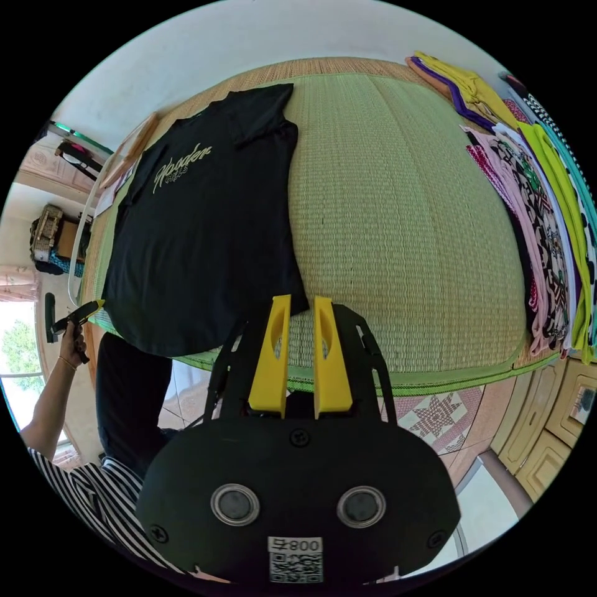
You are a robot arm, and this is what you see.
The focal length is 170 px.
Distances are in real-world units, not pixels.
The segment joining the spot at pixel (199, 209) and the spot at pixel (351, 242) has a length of 0.339 m.
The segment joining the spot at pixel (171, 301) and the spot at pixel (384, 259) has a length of 0.427 m.
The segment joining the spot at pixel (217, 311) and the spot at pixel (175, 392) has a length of 1.764 m.
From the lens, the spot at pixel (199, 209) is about 0.324 m away.
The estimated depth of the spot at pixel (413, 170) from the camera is 0.233 m.
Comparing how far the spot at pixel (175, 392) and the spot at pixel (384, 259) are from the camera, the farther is the spot at pixel (175, 392).
